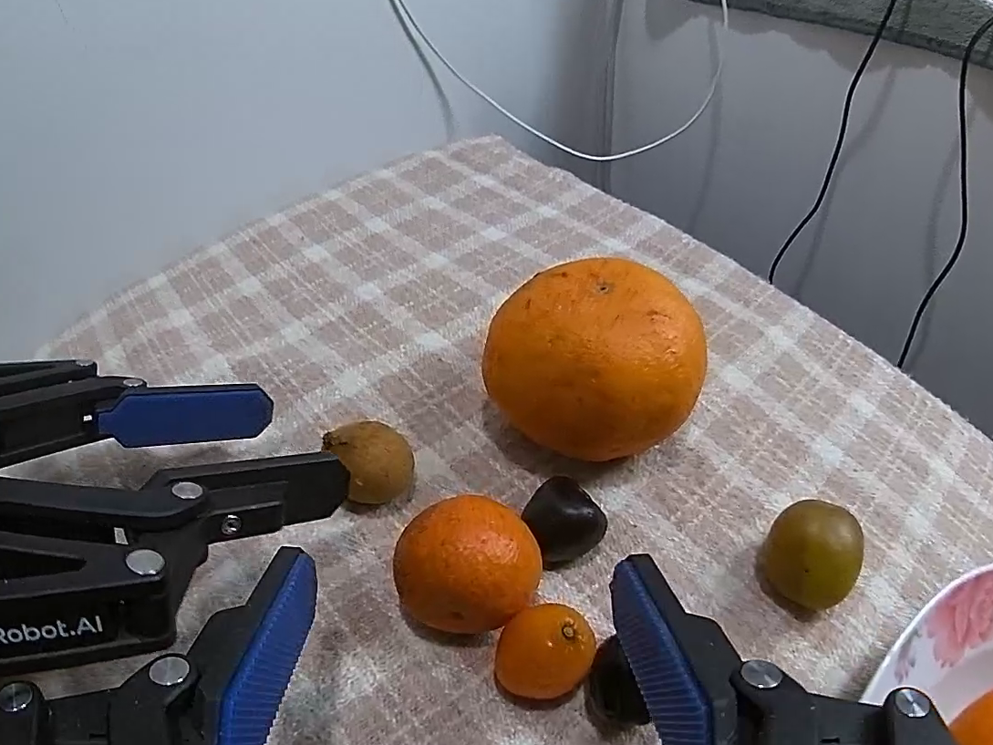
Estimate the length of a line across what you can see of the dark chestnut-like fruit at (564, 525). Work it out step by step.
Physical span ≈ 2.4 cm
Edge pixels: (538, 487), (585, 555)
Span in pixels = √((585 - 538)² + (555 - 487)²) = 83 px
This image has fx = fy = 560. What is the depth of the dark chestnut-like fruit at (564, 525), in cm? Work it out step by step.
Depth = focal length · physical span / span in pixels = 560 · 2.4 / 83 = 16.2 cm
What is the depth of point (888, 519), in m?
0.160
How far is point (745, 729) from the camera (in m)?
0.061
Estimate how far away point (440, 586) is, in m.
0.135
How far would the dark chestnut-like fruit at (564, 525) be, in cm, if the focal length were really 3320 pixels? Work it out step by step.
Depth = focal length · physical span / span in pixels = 3320 · 2.4 / 83 = 96.0 cm
